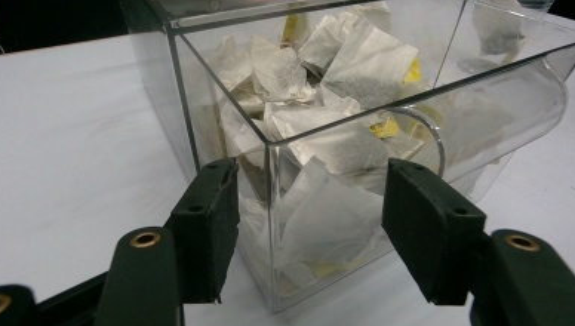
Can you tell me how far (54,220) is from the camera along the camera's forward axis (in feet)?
0.596

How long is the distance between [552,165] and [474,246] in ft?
0.724

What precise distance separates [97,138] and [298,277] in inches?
7.78

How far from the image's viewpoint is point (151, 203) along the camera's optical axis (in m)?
0.194

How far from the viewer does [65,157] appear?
0.221 m

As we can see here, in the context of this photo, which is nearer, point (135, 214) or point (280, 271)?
point (280, 271)

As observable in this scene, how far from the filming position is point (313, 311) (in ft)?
0.491

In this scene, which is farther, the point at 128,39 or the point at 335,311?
the point at 128,39

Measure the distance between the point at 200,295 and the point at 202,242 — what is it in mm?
14

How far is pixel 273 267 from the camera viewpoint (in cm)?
10.2

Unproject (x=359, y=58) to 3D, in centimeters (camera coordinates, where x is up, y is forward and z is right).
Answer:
(5.7, 17.8, 3.9)

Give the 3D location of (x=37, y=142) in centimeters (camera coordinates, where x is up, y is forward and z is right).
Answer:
(1.5, 23.1, -18.4)

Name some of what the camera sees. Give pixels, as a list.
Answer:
- clear plastic box [211,68]

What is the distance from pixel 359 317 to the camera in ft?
0.486

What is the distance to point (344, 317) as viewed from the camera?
148mm

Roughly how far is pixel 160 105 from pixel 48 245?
107 millimetres

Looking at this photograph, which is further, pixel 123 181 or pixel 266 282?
pixel 123 181

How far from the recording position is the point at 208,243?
70 mm
